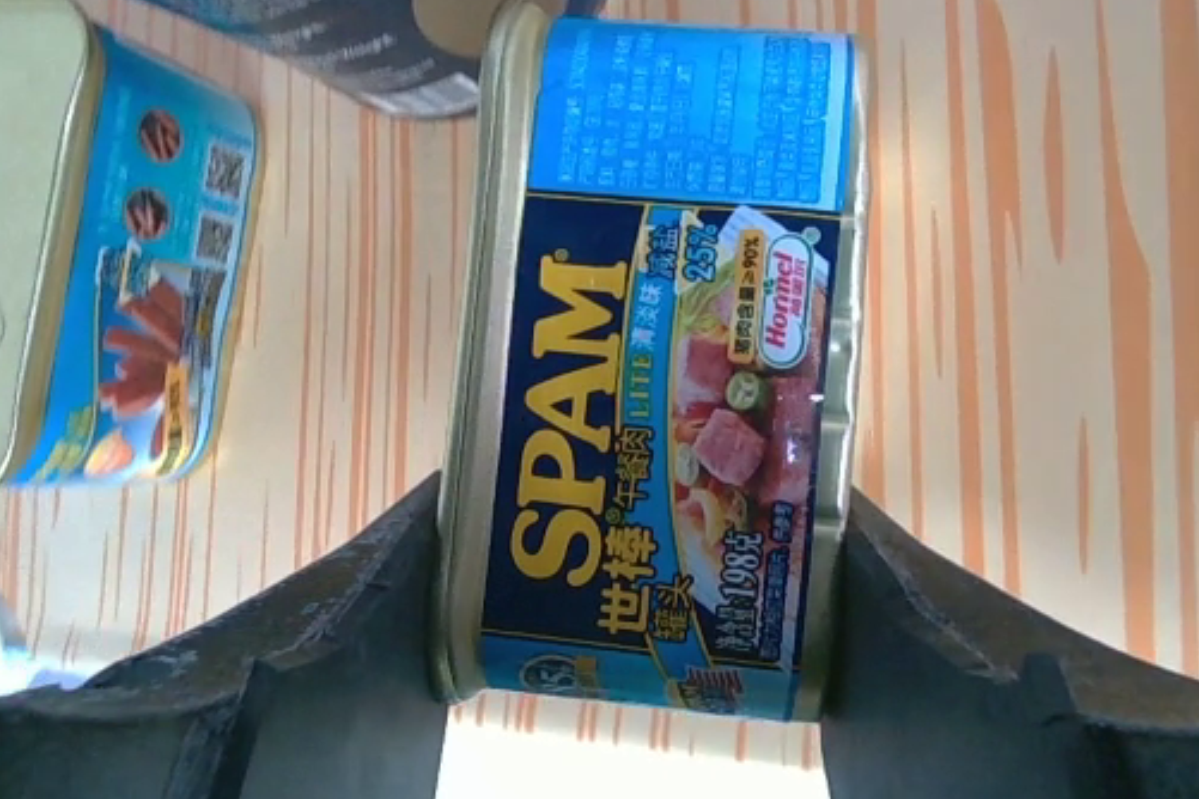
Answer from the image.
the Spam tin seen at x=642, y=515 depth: 11 centimeters.
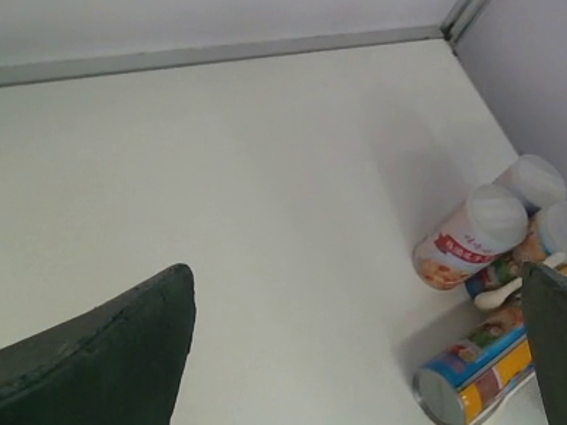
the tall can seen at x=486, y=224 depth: 52 centimeters.
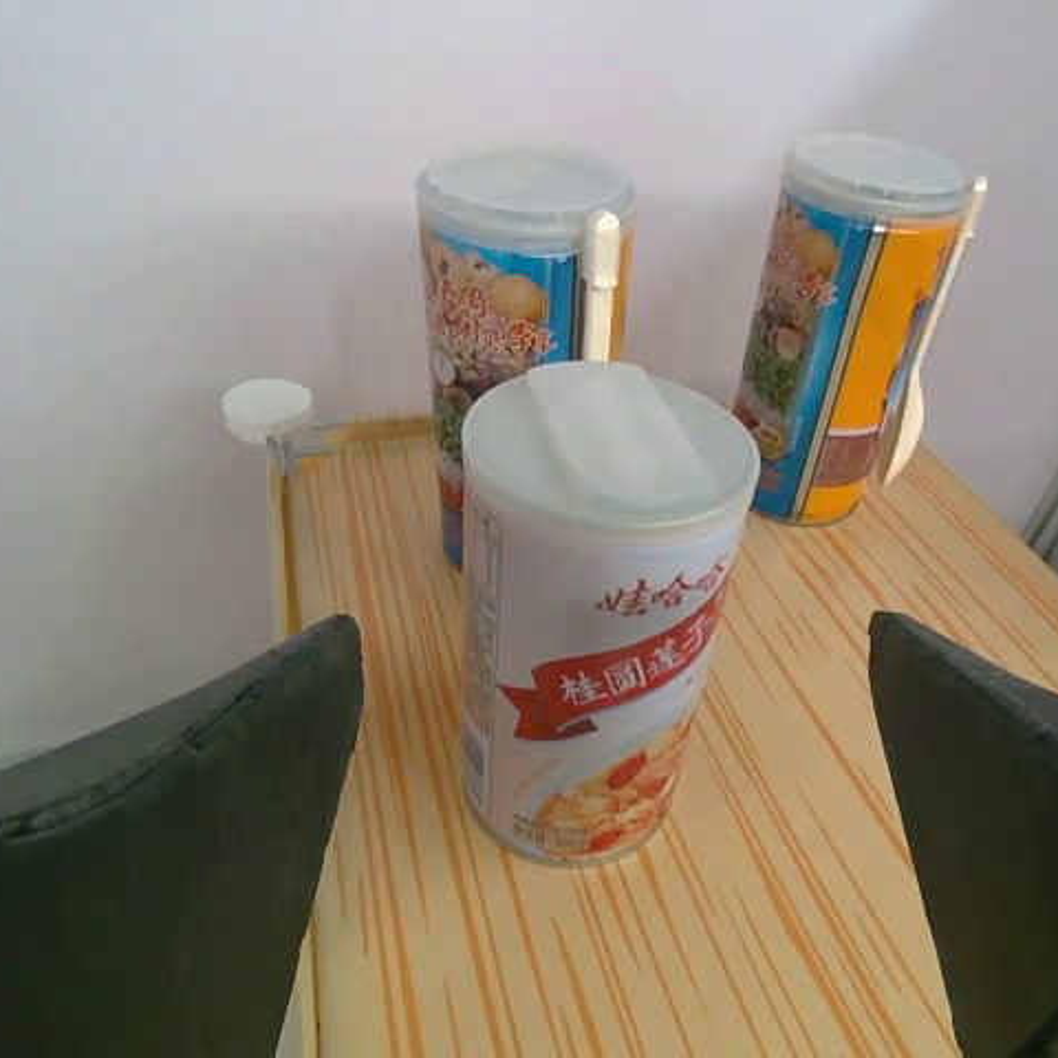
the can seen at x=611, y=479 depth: 17 centimeters.
